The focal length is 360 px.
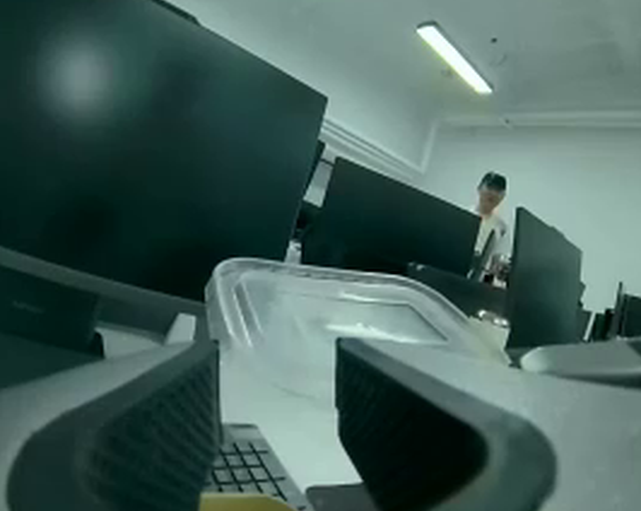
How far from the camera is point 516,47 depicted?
3.02 meters

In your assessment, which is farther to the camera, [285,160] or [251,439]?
[285,160]

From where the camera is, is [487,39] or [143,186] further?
[487,39]

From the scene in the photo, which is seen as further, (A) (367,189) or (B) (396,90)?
(B) (396,90)

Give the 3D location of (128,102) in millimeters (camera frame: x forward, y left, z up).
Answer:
(307, 190, 146)

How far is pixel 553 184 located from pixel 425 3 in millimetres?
2127

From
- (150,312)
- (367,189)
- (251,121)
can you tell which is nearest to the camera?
(251,121)

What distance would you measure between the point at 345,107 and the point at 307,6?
3.744 ft

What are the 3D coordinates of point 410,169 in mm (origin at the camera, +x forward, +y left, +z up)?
(4227, -1088, 981)

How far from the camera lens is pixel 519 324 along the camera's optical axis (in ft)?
2.53

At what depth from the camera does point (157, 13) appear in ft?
0.99

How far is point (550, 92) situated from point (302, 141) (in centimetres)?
416.5

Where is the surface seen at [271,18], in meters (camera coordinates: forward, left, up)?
(2.934, 0.429, 2.235)

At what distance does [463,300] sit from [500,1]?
116.55 inches

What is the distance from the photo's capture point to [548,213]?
327.7 centimetres

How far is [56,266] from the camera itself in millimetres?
295

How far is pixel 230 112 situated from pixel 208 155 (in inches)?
2.26

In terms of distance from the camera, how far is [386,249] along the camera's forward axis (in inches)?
41.30

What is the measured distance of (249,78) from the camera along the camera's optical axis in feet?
1.26

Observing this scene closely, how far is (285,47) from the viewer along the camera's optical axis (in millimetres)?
3091

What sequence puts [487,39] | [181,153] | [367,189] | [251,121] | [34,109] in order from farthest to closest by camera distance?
1. [487,39]
2. [367,189]
3. [251,121]
4. [181,153]
5. [34,109]

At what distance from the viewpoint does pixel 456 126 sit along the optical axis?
165.19 inches

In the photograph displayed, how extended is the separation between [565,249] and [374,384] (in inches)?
42.57
